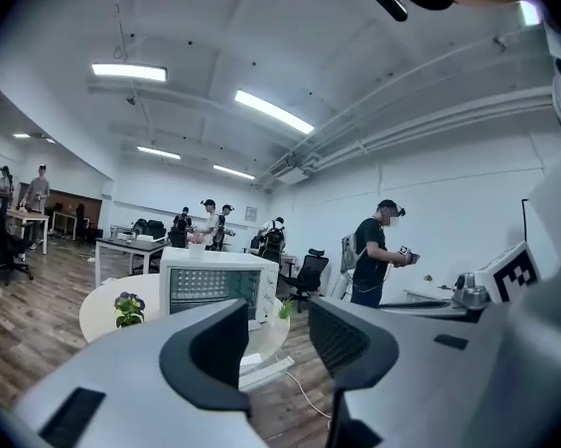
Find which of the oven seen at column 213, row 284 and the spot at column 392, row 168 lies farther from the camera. spot at column 392, row 168
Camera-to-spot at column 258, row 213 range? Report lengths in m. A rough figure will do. 5.8
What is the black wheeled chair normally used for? Sitting at a desk
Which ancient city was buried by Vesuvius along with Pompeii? Herculaneum
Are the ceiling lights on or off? The ceiling lights are on.
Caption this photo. People working in a white-walled room, seen past a gripper
